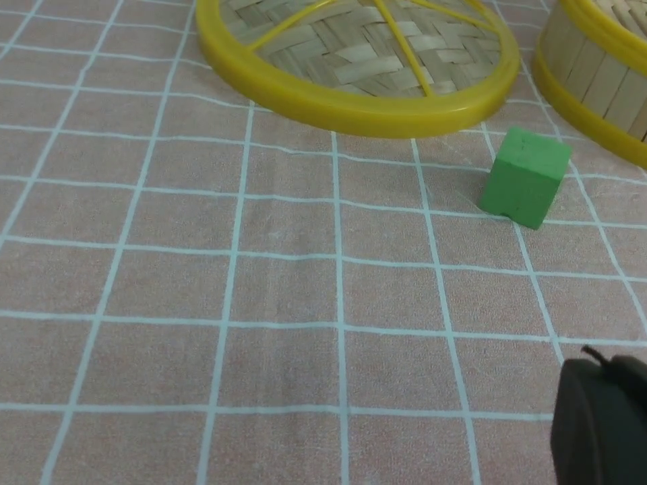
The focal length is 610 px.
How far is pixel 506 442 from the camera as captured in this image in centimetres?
22.5

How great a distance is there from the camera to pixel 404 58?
37.6cm

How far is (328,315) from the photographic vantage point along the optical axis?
0.260 metres

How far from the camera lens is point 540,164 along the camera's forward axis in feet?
0.986

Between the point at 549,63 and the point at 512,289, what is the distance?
0.666 ft

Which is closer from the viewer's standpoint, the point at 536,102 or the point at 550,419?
the point at 550,419

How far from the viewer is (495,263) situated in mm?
294

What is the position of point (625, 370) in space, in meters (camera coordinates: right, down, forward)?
(0.053, 0.023, 0.104)

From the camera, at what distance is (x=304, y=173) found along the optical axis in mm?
326

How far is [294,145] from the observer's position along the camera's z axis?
0.343m

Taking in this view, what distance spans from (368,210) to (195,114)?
0.383 ft

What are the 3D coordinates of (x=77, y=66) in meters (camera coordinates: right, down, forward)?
(-0.143, -0.103, 0.370)

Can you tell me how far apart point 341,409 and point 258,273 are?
0.075 meters

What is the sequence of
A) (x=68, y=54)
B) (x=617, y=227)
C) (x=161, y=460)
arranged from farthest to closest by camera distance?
(x=68, y=54) → (x=617, y=227) → (x=161, y=460)

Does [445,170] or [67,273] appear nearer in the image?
[67,273]

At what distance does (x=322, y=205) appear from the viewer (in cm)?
30.9

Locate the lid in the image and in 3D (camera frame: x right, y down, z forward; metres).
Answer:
[359,60], at (0.022, -0.110, 0.369)

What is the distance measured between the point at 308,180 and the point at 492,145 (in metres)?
0.122
